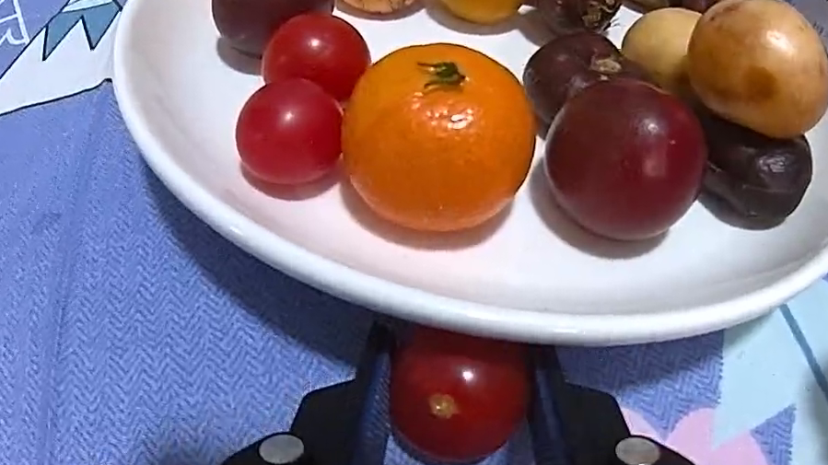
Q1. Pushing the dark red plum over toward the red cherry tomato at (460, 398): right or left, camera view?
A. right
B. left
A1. B. left

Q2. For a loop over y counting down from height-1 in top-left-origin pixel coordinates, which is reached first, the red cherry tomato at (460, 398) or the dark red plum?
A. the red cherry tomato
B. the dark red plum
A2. A. the red cherry tomato

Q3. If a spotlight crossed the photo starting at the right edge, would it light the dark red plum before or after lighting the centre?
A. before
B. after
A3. A. before

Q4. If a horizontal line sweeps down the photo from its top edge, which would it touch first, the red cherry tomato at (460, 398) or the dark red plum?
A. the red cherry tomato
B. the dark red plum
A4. B. the dark red plum

